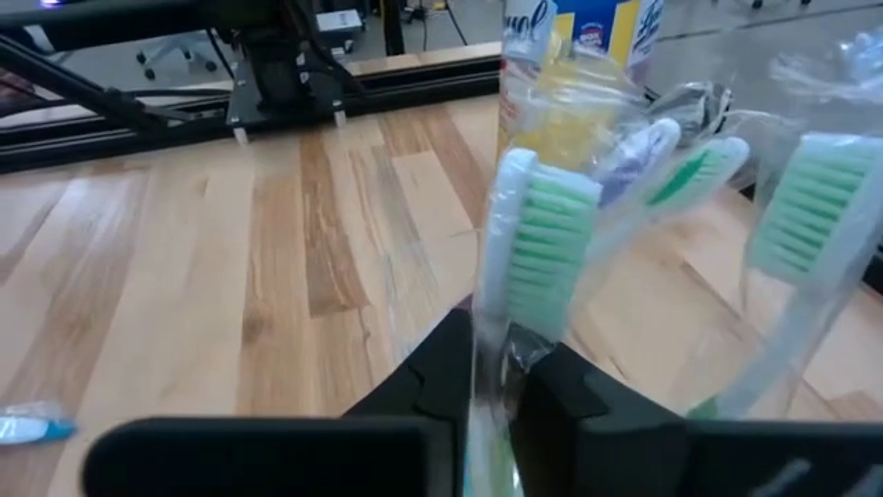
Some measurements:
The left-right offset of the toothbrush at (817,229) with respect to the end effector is 0.06 metres to the right.
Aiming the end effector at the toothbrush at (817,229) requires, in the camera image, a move up.
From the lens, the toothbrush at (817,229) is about 0.08 metres away.
